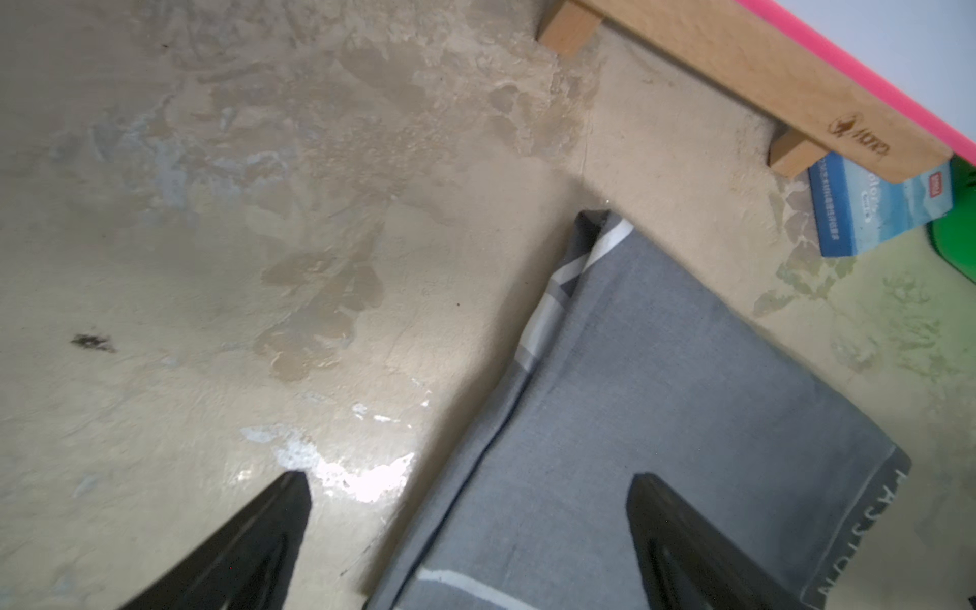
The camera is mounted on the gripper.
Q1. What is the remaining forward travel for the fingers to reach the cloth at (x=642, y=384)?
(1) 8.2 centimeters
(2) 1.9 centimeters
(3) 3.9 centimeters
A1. 1

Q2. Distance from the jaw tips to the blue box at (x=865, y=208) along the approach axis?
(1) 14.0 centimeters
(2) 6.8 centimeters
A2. 1

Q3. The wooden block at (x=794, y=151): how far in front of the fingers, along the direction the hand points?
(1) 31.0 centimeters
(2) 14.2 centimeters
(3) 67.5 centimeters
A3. 2

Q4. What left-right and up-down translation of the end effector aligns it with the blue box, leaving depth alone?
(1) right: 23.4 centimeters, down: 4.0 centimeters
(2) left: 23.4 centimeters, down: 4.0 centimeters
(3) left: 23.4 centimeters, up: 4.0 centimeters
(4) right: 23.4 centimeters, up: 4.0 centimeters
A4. 4

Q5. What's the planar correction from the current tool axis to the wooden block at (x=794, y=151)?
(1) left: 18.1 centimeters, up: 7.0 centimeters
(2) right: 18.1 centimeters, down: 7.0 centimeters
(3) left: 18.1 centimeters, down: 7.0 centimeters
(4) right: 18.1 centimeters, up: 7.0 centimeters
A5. 4

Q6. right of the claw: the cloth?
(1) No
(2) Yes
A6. 2

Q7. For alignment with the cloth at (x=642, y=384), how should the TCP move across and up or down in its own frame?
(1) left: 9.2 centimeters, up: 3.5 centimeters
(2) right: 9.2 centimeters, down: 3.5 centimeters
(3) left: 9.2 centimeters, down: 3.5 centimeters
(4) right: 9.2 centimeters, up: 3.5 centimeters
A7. 2

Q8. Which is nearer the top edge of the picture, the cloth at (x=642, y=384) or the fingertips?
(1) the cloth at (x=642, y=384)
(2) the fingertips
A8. 1

